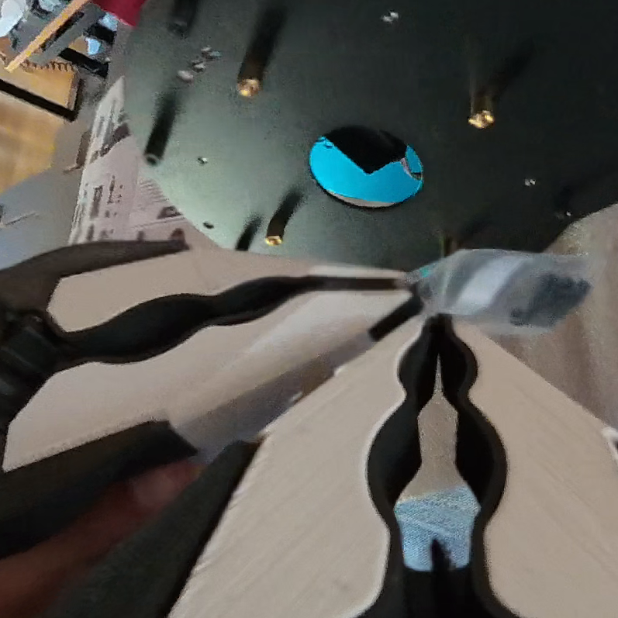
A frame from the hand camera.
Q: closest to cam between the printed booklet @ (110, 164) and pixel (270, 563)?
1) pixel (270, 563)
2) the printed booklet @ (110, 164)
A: 1) pixel (270, 563)
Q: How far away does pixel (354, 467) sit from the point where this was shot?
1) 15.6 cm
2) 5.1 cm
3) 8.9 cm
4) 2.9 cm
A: 3) 8.9 cm
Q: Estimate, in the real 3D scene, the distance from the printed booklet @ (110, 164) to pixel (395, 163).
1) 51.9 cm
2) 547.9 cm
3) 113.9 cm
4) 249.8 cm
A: 1) 51.9 cm
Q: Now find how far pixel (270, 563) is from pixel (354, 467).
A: 1.9 cm
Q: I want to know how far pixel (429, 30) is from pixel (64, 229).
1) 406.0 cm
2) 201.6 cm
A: 2) 201.6 cm
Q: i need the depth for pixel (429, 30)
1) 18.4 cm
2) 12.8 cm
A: 1) 18.4 cm
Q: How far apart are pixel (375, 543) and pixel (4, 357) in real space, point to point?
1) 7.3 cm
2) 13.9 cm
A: 2) 13.9 cm
